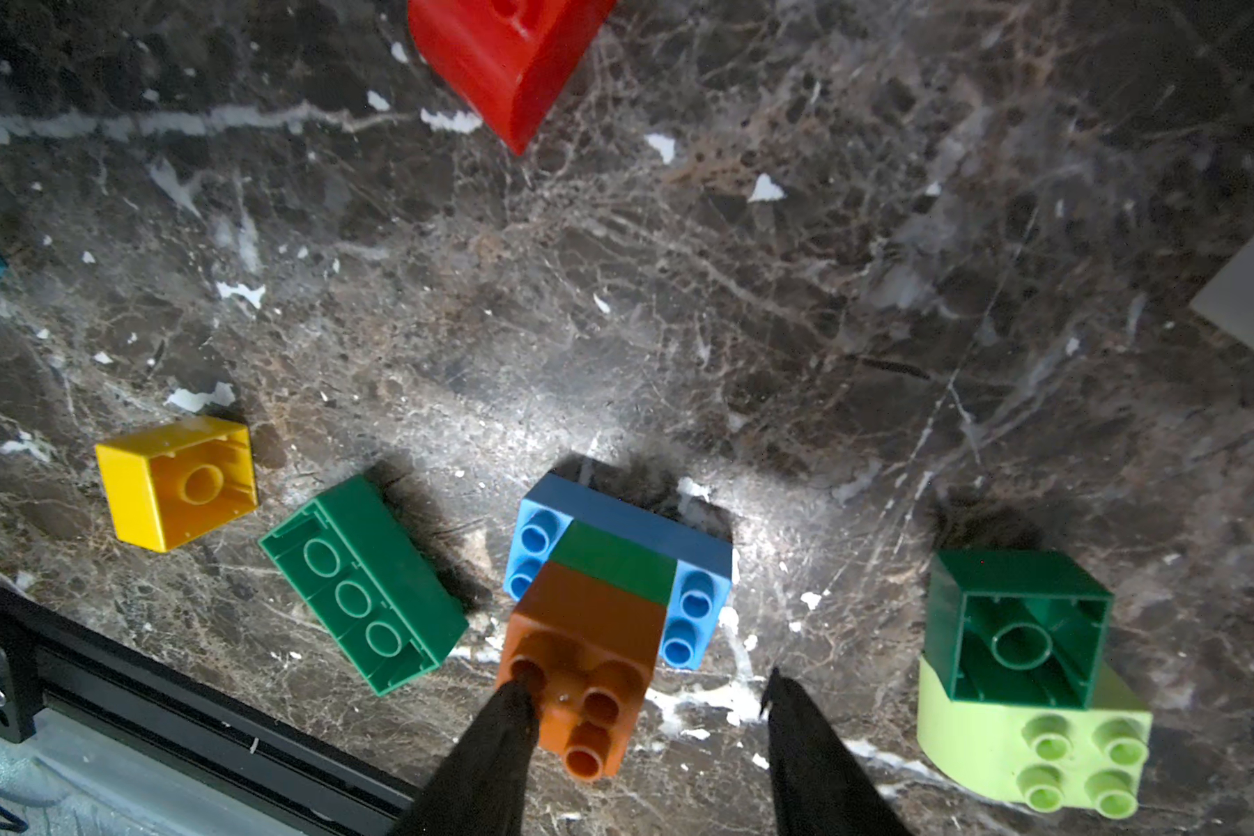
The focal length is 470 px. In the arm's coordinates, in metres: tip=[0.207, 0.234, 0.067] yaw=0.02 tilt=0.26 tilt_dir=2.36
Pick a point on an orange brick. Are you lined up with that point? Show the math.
Orange brick: at (583, 637)
Where the gripper would land: (647, 697)
Error right in the picture ≈ -0.014 m
Error up in the picture ≈ 0.009 m
Picture right, in the arm's axes = (cos(yaw), sin(yaw)) = (cos(0.02), sin(0.02)) = (1.000, 0.020)
Picture up, in the arm's axes = (-sin(yaw), cos(yaw)) = (-0.020, 1.000)
Move = error right × picture right + error up × picture up = -0.014 × (1.000, 0.020) + 0.009 × (-0.020, 1.000) = (-0.014, 0.009) m
New position = tip + move = (0.207, 0.234) + (-0.014, 0.009) = (0.193, 0.243) m
Length of the move = √((-0.014)² + 0.009²) = 0.017 m
Lined up (within 0.02 m)? 0.017 < 0.02, so yes
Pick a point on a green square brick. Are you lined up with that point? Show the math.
Green square brick: at (1018, 630)
Where the gripper would land: (647, 697)
Error right in the picture ≈ 0.090 m
Error up in the picture ≈ -0.005 m, ignoring height (the point only appears above the landing spot because of the viewpoint)
Picture right, in the arm's axes = (cos(yaw), sin(yaw)) = (cos(0.02), sin(0.02)) = (1.000, 0.020)
Picture up, in the arm's axes = (-sin(yaw), cos(yaw)) = (-0.020, 1.000)
Move = error right × picture right + error up × picture up = 0.090 × (1.000, 0.020) + (-0.005) × (-0.020, 1.000) = (0.090, -0.003) m
New position = tip + move = (0.207, 0.234) + (0.090, -0.003) = (0.297, 0.231) m
Length of the move = √(0.090² + (-0.003)²) = 0.090 m
Lined up (within 0.02 m)? 0.090 ≥ 0.02, so no
